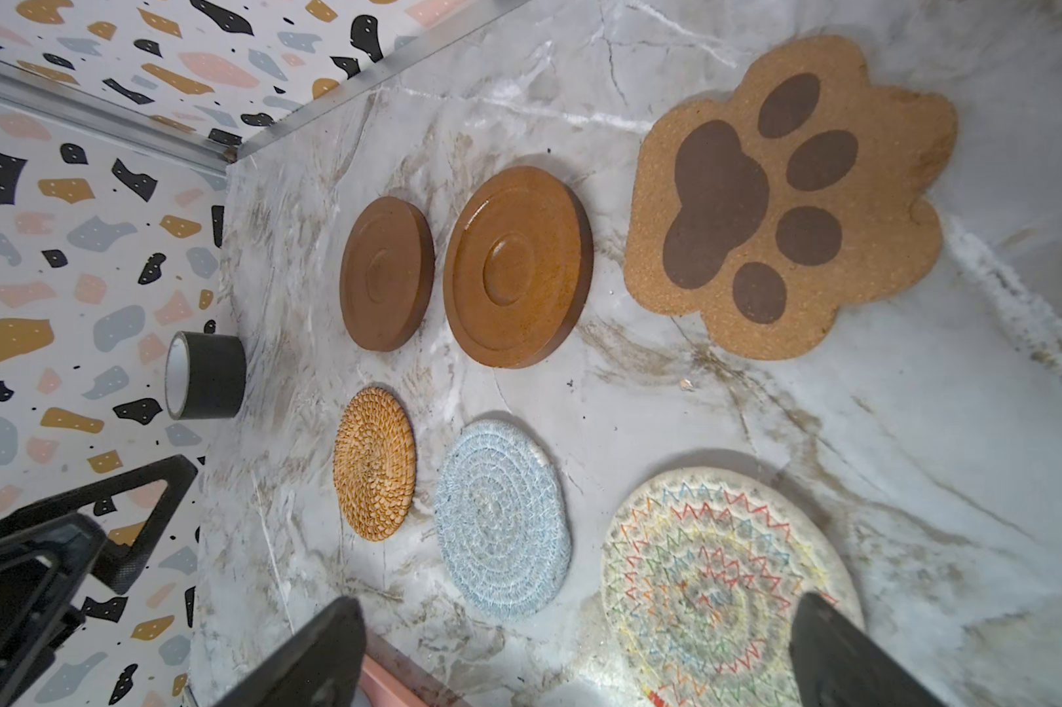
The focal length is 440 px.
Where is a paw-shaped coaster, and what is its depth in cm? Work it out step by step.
Pixel: (785, 221)
Edge pixels: (728, 99), (857, 302)
Apparent span = sqrt((857 - 728)^2 + (302 - 99)^2) = 241 px
True span: about 9.7 cm
Distance from the camera = focal length * true span / apparent span = 440 * 9.7 / 241 = 17.7 cm
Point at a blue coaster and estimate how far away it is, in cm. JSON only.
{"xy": [502, 527], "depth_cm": 25.2}
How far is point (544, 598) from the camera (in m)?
0.23
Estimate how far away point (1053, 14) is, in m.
0.14
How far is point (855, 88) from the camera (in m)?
0.16
